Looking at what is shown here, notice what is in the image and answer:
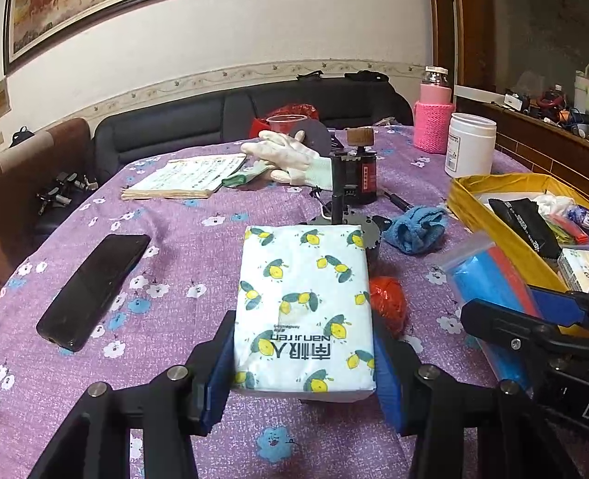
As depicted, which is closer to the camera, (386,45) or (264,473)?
(264,473)

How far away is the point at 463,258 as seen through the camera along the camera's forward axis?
131 mm

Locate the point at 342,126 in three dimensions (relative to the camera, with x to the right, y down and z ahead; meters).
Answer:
(0.254, -0.606, 1.423)

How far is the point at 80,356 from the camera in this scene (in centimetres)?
17.4

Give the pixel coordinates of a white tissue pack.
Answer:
(304,311)

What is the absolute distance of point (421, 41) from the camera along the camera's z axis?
144.0 centimetres

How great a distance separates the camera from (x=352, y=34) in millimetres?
1402

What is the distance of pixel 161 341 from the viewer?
0.632 ft

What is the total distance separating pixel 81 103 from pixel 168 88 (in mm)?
655

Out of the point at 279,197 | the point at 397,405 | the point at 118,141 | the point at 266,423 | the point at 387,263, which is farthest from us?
the point at 118,141

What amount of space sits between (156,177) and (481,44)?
1.647m

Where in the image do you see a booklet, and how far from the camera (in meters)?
(193, 179), 0.473 meters

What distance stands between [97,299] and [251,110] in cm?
134.6

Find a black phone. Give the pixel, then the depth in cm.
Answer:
(94, 287), 23.2 cm

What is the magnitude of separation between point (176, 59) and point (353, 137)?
5.226ft

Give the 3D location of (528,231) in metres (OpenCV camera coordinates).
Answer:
(0.243, -0.009, 0.222)

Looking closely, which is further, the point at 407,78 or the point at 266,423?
the point at 407,78

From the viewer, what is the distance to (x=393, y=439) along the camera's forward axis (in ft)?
0.406

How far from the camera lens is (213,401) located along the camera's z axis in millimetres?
71

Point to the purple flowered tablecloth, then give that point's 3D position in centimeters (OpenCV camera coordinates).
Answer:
(165, 218), at (-17.4, -2.9, 35.8)

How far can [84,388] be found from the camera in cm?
15.0
